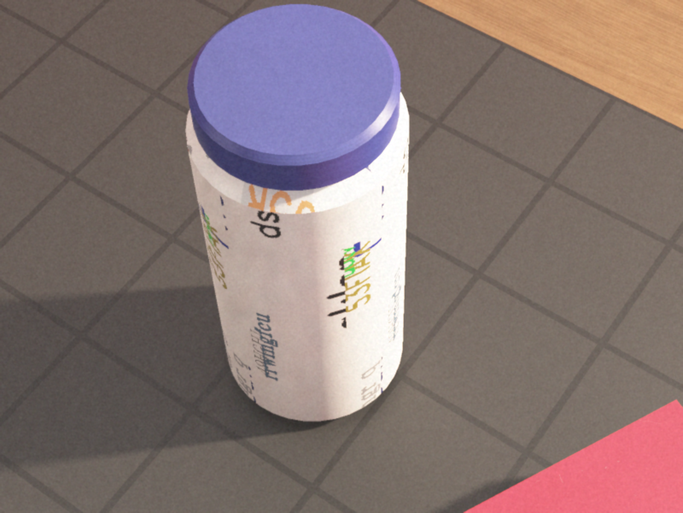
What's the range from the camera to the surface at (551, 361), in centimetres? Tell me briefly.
48.1 cm or so.
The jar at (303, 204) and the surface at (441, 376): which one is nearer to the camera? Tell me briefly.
Should be the jar at (303, 204).
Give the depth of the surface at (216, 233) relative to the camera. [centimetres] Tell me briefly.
Estimated at 38.9 cm.
